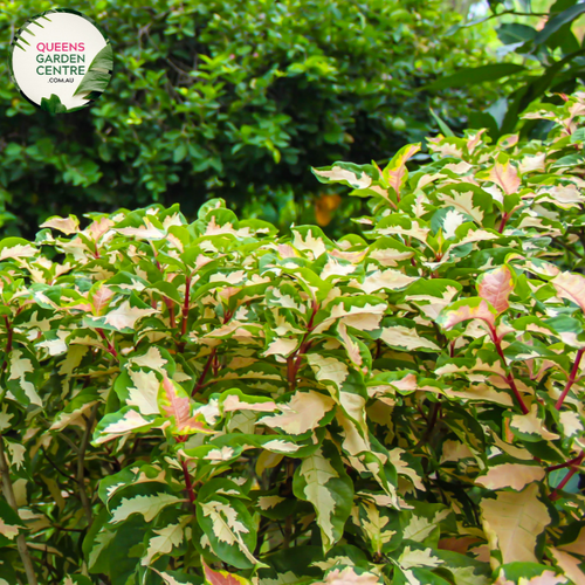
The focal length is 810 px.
Query: I'd like to know the width of the green leaf seen at [325, 490].
Result: 0.065m.
Query: What would a ruler say the red stem seen at [509, 373] is, lengthwise?
Result: 0.114m.
Query: Distance between the red stem seen at [509, 373] and the green leaf seen at [325, 490] please
Result: 0.252m.
